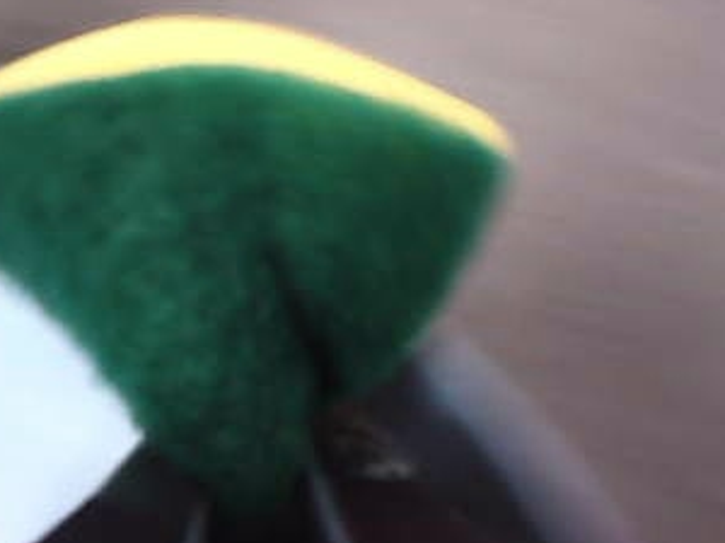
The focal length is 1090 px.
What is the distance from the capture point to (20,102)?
0.097 m

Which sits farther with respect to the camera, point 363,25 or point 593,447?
point 363,25

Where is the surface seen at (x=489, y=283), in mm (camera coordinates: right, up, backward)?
(38, -3, -338)

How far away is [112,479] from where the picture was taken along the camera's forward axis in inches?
4.06

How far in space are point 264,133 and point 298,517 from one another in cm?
3.6

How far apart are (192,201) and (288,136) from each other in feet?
0.035

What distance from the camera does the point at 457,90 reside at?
36.4 centimetres

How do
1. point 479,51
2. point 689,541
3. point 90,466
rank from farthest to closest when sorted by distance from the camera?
point 479,51, point 689,541, point 90,466

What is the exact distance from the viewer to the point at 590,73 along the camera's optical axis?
36.6cm

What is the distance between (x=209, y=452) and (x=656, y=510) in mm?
235

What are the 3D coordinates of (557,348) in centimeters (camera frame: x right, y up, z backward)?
(5.7, -2.2, -33.0)

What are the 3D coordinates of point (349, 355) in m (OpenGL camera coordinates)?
(-0.001, -0.008, -0.108)

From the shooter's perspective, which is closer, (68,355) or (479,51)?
(68,355)

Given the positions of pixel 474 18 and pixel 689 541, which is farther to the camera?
pixel 474 18

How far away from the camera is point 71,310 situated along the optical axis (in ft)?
0.325

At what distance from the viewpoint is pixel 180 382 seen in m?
0.099

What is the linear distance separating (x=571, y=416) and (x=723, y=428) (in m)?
0.041

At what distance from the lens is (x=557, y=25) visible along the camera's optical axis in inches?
14.68

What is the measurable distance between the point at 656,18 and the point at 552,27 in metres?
0.034

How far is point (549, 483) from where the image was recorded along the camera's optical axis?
0.316 meters

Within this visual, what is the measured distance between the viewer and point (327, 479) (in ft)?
0.337

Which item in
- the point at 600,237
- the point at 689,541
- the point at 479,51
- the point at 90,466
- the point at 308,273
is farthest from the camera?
the point at 479,51

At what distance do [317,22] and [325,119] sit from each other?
284 mm
